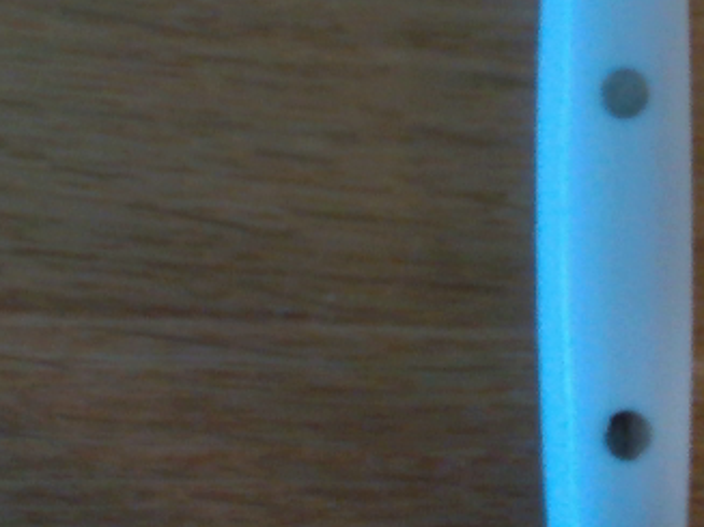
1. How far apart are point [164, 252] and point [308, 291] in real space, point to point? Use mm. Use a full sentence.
Measured point to point, point [164, 252] and point [308, 291] are 17 mm apart.
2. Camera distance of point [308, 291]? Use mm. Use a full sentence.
Along the camera's viewing axis, point [308, 291] is 153 mm out.
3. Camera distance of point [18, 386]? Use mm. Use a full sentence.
The distance between the camera and point [18, 386] comes out to 152 mm.
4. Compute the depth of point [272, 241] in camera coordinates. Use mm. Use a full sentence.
Seen from the camera, point [272, 241] lies at a depth of 152 mm.
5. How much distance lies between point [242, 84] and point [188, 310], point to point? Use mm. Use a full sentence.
The estimated distance from point [188, 310] to point [242, 84] is 27 mm.
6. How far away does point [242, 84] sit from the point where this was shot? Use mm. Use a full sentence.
Relative to the camera, point [242, 84] sits at a depth of 152 mm.
